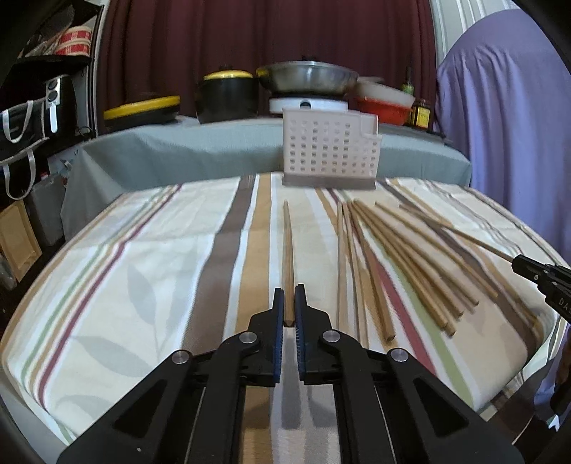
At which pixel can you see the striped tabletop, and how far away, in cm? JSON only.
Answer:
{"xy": [143, 271], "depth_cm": 19.0}

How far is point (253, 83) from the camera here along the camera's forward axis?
55.5 centimetres

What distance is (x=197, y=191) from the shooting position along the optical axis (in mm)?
384

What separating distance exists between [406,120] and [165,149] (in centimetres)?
83.0

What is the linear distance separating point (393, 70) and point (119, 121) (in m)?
1.252

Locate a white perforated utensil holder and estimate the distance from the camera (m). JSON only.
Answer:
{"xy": [330, 150], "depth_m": 0.362}

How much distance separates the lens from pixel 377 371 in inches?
2.47

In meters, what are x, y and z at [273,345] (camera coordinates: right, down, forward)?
(-0.005, 0.040, 0.078)

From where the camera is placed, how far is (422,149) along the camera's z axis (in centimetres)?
52.4

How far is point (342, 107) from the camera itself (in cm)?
55.4

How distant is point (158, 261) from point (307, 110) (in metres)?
0.321

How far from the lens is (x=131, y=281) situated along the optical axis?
177 mm

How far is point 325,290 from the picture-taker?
0.589 ft

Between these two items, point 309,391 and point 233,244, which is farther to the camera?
point 233,244

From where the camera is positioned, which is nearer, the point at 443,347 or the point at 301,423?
the point at 301,423

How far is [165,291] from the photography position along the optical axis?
0.172m

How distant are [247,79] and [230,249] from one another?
1.932ft

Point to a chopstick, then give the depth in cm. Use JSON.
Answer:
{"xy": [287, 250], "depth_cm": 22.8}

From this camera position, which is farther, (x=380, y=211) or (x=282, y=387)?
(x=380, y=211)

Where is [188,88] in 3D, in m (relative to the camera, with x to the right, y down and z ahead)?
(-0.477, -0.732, 0.785)
